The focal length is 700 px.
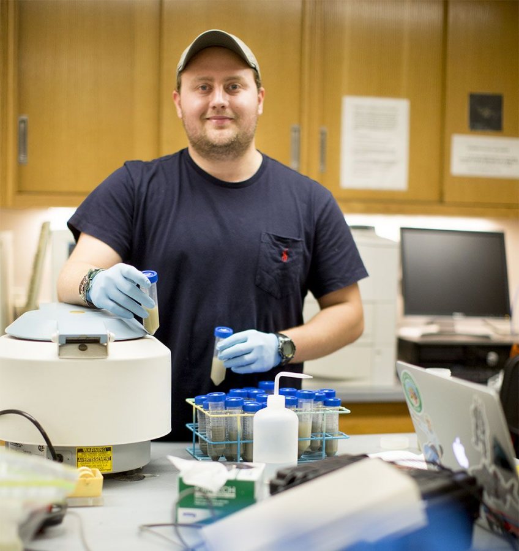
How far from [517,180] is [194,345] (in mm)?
2012

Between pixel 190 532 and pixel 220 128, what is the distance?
109cm

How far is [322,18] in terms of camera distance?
2.84 m

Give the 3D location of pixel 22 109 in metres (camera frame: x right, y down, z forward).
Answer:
(-0.92, -0.64, 2.70)

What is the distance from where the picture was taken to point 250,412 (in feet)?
3.86

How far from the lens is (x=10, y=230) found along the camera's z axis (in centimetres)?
294

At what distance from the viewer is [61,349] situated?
1062 millimetres

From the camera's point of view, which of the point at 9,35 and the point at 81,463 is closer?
the point at 81,463

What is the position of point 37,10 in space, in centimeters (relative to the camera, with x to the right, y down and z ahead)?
(-85, -101, 267)

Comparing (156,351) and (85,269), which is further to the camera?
(85,269)

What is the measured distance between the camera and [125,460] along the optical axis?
113cm

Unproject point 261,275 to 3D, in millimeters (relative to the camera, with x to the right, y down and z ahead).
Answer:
(5, 1, 1711)

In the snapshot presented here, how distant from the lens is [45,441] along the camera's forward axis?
1.06 metres

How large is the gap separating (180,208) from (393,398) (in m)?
1.31

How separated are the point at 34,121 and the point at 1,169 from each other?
0.22 metres

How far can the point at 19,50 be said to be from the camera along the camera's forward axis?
267 centimetres

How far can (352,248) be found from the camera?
5.93 feet

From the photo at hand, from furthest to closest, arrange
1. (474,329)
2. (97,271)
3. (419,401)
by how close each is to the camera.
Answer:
(474,329) > (97,271) > (419,401)

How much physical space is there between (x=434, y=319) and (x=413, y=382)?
212 cm

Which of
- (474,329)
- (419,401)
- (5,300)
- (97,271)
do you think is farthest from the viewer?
(474,329)

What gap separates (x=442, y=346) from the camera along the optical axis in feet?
8.98

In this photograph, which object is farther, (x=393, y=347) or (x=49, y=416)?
(x=393, y=347)

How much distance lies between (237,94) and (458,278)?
160 centimetres
